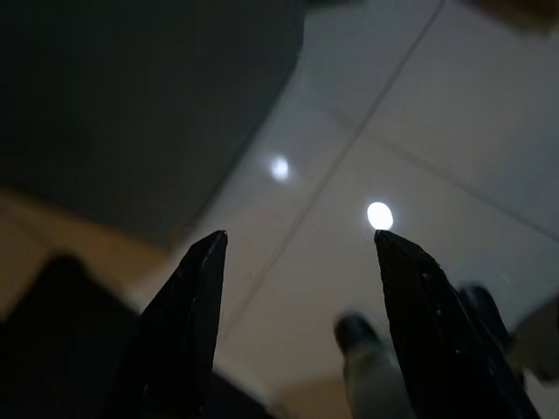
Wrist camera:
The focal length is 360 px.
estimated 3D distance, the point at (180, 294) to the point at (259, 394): 67.2 centimeters
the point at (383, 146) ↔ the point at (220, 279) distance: 73.8 centimeters
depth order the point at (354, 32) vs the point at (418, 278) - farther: the point at (354, 32)
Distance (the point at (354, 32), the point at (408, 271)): 92.7 centimeters
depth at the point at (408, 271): 8.8 centimeters
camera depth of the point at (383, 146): 78.4 centimeters
